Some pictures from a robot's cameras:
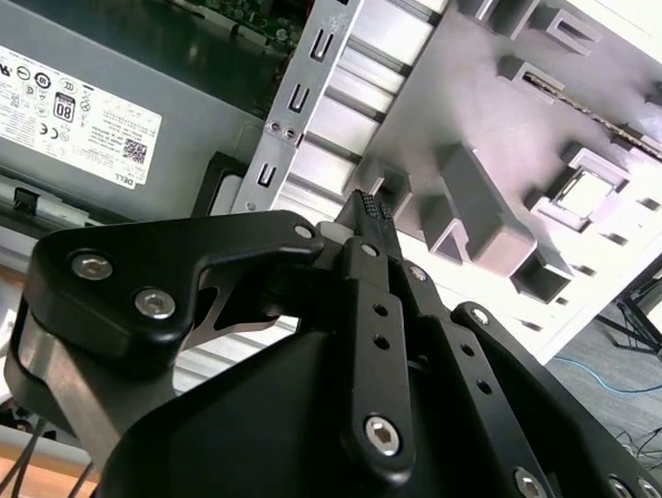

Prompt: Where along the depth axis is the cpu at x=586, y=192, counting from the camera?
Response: 35.8 centimeters.

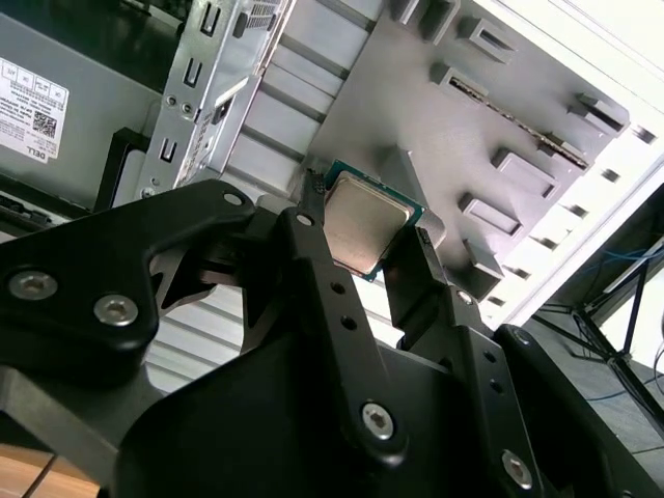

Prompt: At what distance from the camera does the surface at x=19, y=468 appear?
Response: 59.5 centimeters.

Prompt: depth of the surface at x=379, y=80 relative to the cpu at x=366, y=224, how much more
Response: 17.5 centimeters.

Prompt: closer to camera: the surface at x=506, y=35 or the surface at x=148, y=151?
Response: The surface at x=148, y=151.

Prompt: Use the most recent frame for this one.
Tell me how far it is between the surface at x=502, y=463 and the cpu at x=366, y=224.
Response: 9.5 centimeters.

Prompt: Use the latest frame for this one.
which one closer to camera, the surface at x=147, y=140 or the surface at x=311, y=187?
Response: The surface at x=311, y=187.

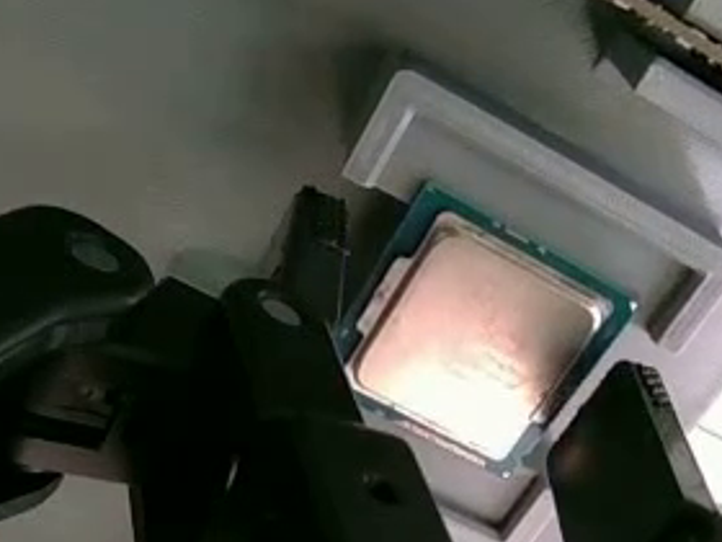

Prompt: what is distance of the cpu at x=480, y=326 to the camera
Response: 15.3 centimeters.

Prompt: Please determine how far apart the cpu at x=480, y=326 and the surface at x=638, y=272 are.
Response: 2.5 centimeters.

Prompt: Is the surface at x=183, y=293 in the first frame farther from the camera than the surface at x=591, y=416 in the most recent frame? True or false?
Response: False.

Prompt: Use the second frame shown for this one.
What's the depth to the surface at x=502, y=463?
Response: 6.7 centimeters.

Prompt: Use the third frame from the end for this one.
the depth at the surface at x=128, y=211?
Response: 22.5 centimeters.

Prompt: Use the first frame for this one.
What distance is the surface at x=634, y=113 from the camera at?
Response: 33.6 centimeters.

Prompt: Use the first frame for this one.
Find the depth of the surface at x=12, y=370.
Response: 8.4 centimeters.

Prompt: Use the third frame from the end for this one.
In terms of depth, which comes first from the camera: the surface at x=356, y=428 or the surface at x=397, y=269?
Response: The surface at x=356, y=428.

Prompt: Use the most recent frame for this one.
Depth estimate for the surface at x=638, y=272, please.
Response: 15.2 centimeters.

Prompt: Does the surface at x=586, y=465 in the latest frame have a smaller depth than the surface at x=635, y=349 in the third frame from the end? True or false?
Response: True.

